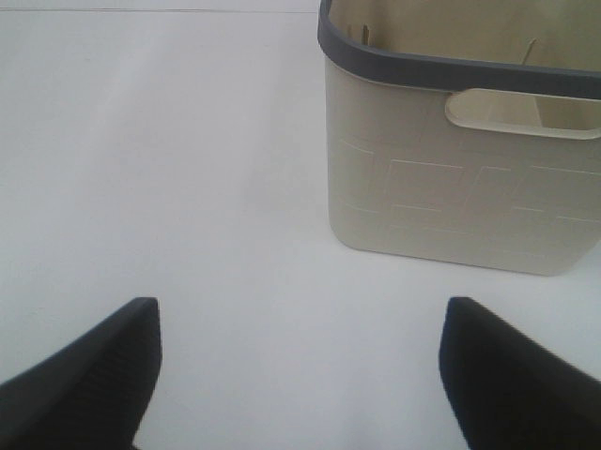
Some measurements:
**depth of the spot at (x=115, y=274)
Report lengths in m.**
0.408 m

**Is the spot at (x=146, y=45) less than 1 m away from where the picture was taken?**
yes

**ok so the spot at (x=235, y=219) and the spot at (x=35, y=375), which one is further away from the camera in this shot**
the spot at (x=235, y=219)

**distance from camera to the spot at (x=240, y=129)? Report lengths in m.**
0.526 m

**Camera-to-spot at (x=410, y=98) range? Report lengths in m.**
0.268 m

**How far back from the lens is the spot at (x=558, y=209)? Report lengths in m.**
0.327 m

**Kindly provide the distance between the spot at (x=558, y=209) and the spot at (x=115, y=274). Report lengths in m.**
0.351 m

